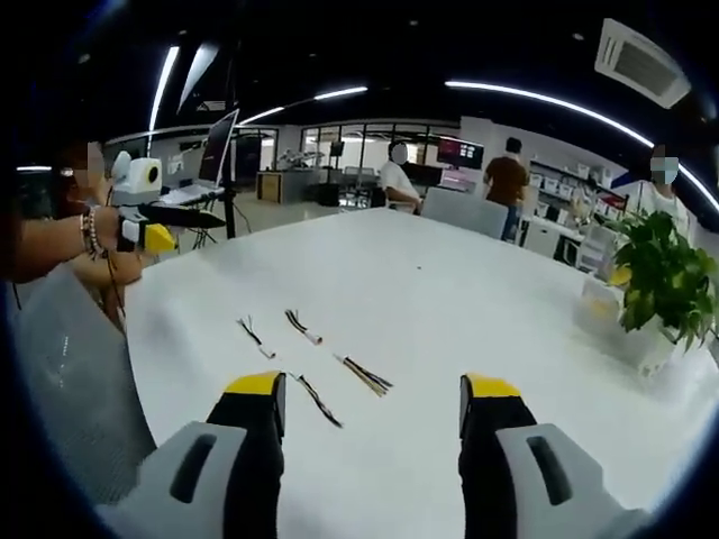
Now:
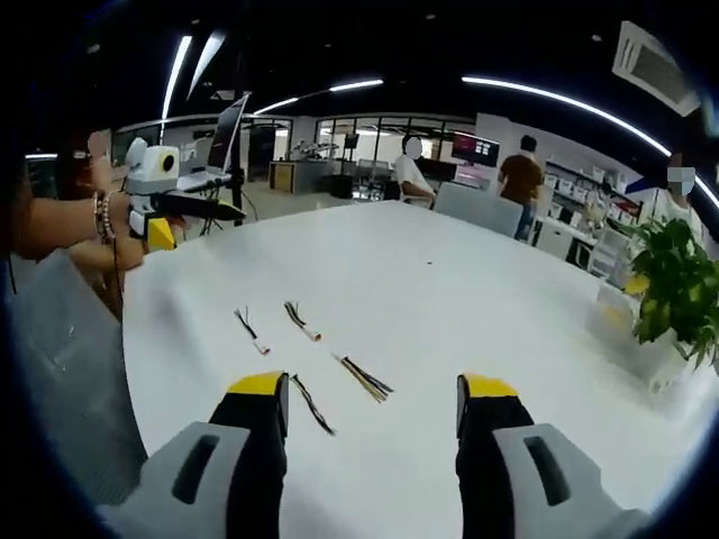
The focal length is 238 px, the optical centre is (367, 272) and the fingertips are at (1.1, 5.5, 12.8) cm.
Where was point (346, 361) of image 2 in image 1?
[347, 361]
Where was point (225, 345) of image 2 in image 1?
[227, 352]
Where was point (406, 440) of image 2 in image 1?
[407, 430]
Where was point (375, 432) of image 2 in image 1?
[379, 424]
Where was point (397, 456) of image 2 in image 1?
[400, 444]
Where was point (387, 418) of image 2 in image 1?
[388, 411]
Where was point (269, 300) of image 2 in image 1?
[269, 308]
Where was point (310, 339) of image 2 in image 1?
[312, 343]
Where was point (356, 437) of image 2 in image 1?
[362, 428]
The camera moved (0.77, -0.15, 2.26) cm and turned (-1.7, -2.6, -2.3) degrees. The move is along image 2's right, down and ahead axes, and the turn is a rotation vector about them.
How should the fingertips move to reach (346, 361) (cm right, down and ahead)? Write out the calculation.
In image 1: (347, 361)
Lens distortion: small
Without the rotation = (347, 361) rotated by (1.7, 2.6, 2.3) degrees = (355, 352)
Parallax in x = 355 − 346 = 9 px, too small to triangulate
Depth by eye ≈ 25.8 cm
Right of the camera ≈ -2.4 cm
Down from the camera ≈ 10.2 cm
Offset = (right, down, depth) − fingertips = (-2.4, 10.2, 25.8) − (1.1, 5.5, 12.8) = (-3.5, 4.7, 13.0) cm
Between the fingers? no
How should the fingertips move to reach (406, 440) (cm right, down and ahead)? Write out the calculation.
In image 1: (407, 430)
Lens distortion: too large to triangulate
Depth by eye ≈ 17.7 cm
Right of the camera ≈ 3.6 cm
Down from the camera ≈ 15.5 cm
Offset = (right, down, depth) − fingertips = (3.6, 15.5, 17.7) − (1.1, 5.5, 12.8) = (2.5, 10.0, 4.9) cm
Between the fingers? no
